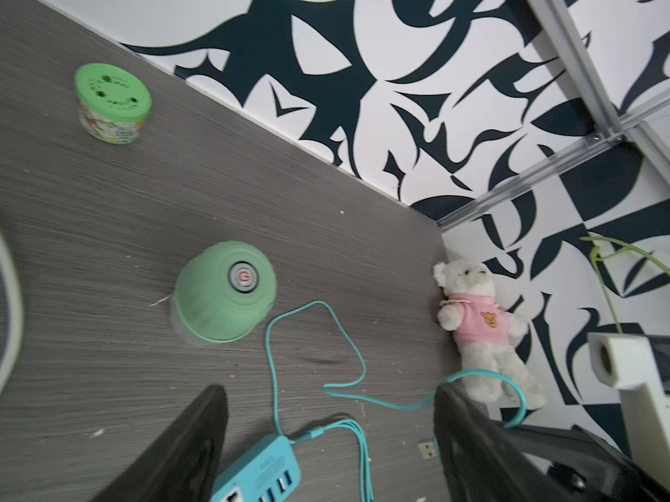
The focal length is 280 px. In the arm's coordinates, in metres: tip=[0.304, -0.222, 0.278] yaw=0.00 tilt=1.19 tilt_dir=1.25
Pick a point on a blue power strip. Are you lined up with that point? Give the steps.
Blue power strip: pixel (263, 476)
Going straight down, the gripper lands at: (154, 430)
Offset right in the image ~ 0.105 m
Offset up in the image ~ -0.035 m
Image right, in the arm's axes = (cos(yaw), sin(yaw)) = (cos(0.00), sin(0.00)) = (1.000, 0.000)
Image up, in the arm's axes = (-sin(yaw), cos(yaw)) = (0.000, 1.000)
Move = offset right * image right + offset up * image up = 0.105 * (1.000, 0.000) + (-0.035) * (0.000, 1.000) = (0.105, -0.035) m
Target = tip + move = (0.304, -0.222) + (0.105, -0.035) = (0.409, -0.257) m
Distance to move = sqrt(0.105**2 + (-0.035)**2) = 0.111 m
Lined up (within 0.02 m)? 0.111 >= 0.02, so no
